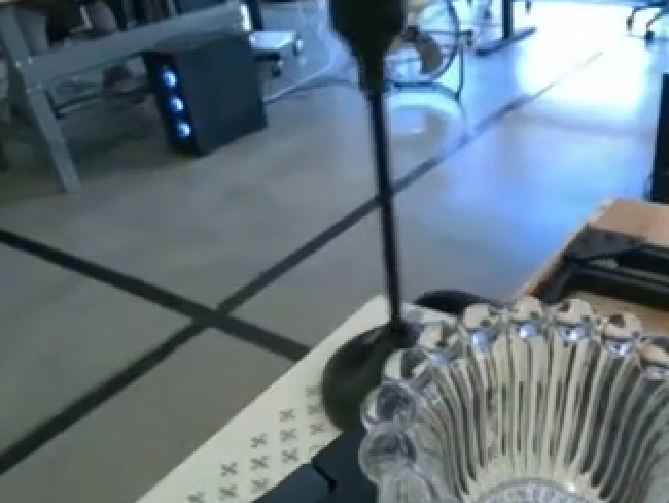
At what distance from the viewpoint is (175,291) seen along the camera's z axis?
2.436 metres

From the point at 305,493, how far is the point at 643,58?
4389 millimetres

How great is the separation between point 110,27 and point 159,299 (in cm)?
183.5

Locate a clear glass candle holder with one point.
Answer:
(548, 466)

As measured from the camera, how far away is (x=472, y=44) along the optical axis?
4.416 metres

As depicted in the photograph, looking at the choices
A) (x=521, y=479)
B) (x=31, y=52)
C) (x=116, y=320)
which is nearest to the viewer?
(x=521, y=479)

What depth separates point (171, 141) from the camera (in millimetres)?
3672

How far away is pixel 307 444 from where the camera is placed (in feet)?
0.858

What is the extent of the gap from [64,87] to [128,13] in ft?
1.931

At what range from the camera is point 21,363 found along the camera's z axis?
7.228ft

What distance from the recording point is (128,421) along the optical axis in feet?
6.140

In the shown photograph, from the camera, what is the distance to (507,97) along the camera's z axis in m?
3.666

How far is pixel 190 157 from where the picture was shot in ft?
11.690

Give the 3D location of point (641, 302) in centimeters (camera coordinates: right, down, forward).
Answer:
(26.8, 4.3, 54.7)

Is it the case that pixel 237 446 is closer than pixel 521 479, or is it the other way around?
pixel 521 479

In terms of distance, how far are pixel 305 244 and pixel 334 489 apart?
251.4 centimetres

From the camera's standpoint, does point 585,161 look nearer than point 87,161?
Yes

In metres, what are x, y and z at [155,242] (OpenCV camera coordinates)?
(-0.678, -0.029, 2.787)
